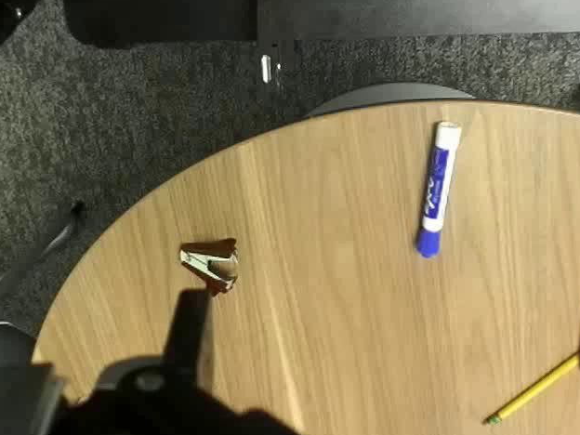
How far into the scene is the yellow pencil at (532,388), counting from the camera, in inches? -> 26.3 inches.
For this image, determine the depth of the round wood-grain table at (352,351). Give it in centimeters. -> 68.1 centimeters.
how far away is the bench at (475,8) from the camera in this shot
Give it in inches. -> 19.7 inches.
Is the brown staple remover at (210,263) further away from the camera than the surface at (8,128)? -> No.
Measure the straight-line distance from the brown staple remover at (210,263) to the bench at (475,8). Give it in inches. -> 12.8 inches.
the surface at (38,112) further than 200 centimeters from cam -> No.
